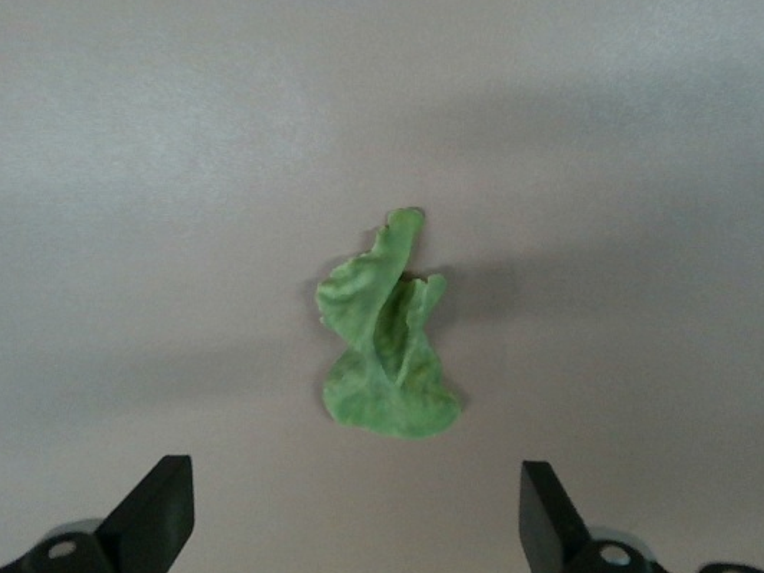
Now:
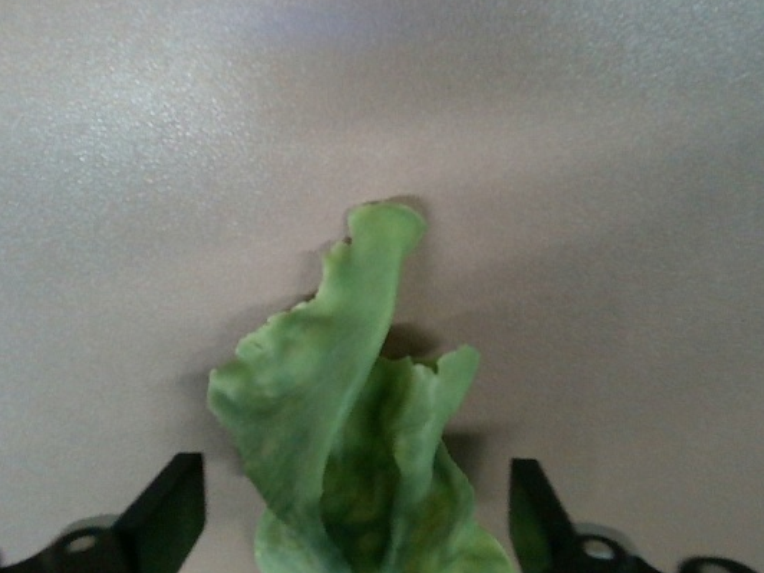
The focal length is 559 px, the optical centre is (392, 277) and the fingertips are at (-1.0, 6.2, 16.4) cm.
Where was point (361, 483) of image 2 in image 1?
[388, 338]
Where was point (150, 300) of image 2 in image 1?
[285, 249]
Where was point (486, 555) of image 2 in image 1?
[444, 396]
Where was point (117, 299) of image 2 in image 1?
[268, 248]
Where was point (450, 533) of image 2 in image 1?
[426, 376]
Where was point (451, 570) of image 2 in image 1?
[427, 396]
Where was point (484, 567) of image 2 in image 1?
[444, 400]
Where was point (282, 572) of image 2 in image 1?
[339, 396]
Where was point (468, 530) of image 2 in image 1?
[434, 381]
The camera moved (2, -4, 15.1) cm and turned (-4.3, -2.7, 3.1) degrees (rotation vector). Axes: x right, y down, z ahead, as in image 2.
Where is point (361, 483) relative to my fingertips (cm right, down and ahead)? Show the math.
Same point in image 1: (388, 338)
Lens distortion: small
Corrected for the turn = (388, 338) rotated by (4.3, 2.7, -3.1) degrees = (416, 295)
Parallax in y = 295 − 483 = -188 px
Pixels from centre = 295 − 277 = 18 px
Depth = (focal length × move down − pixels from centre × move ahead) ÷ parallax = (559 × (-4) − 18 × 15.1) ÷ (-188) = (-2236 − 271.8) ÷ (-188) = -2507.8 ÷ (-188) = 13.3 cm
Right of the camera = (x − centre x) × depth ÷ focal length = (361 − 392) × 13.3 ÷ 559 = -0.7 cm
Down from the camera = (y − centre y) × depth ÷ focal length = (483 − 277) × 13.3 ÷ 559 = 4.9 cm
From the fingertips = (right, down, depth) − fingertips = (-0.7, 4.9, 13.3) − (-1.0, 6.2, 16.4) = (0.3, -1.3, -3.1) cm
Between the fingers? maybe
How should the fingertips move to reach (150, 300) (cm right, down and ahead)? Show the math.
Same point in image 1: (285, 249)
Lens distortion: small
Corrected for the turn = (285, 249) rotated by (4.3, 2.7, -3.1) degrees = (309, 212)
Parallax in x = 309 − 150 = 159 px
Pixels from centre = 309 − 392 = -83 px
Depth = (focal length × move right − pixels from centre × move ahead) ÷ parallax = (559 × 2 − (-83) × 15.1) ÷ 159 = (1118 − (-1253.3)) ÷ 159 = 2371.3 ÷ 159 = 14.9 cm
Right of the camera = (x − centre x) × depth ÷ focal length = (150 − 392) × 14.9 ÷ 559 = -6.5 cm
Down from the camera = (y − centre y) × depth ÷ focal length = (300 − 277) × 14.9 ÷ 559 = 0.6 cm
From the fingertips = (right, down, depth) − fingertips = (-6.5, 0.6, 14.9) − (-1.0, 6.2, 16.4) = (-5.5, -5.6, -1.5) cm
Between the fingers? no
